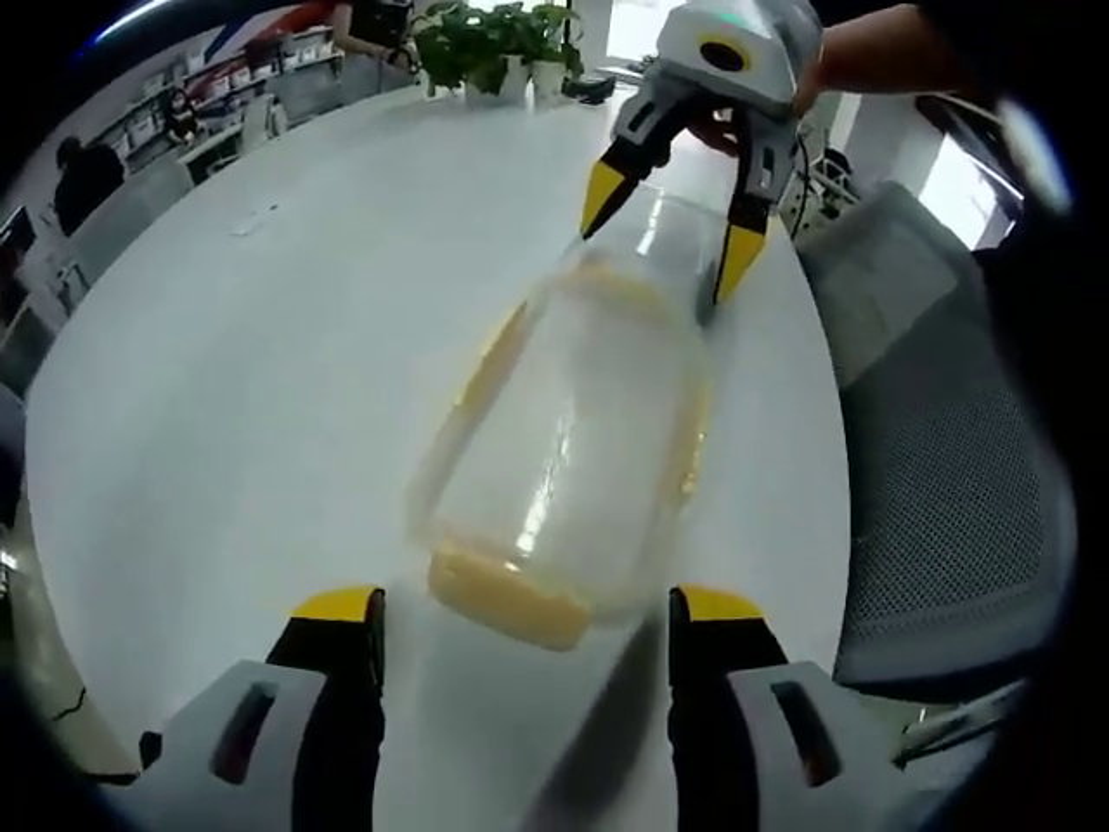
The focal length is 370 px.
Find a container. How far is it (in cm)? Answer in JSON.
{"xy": [551, 486], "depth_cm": 15.7}
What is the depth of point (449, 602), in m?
0.127
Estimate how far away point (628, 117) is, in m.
0.162
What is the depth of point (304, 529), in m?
0.134
